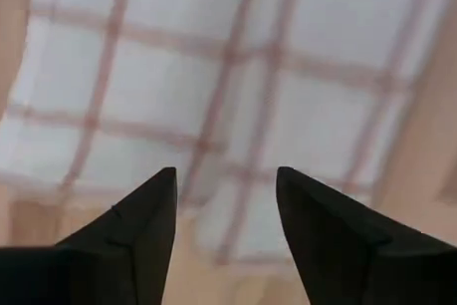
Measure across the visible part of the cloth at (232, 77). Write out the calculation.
Actual size: about 23.6 cm
Edges: (28, 29), (402, 118)
Apparent size = sqrt((402 - 28)^2 + (118 - 29)^2) = 384 px
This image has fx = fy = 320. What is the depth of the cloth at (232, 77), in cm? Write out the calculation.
Distance from the camera = focal length * actual size / apparent size = 320 * 23.6 / 384 = 19.7 cm
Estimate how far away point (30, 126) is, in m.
0.19
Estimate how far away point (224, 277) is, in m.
0.23
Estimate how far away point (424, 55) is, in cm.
20.0
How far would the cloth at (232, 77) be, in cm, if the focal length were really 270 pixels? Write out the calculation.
Distance from the camera = focal length * actual size / apparent size = 270 * 23.6 / 384 = 16.6 cm
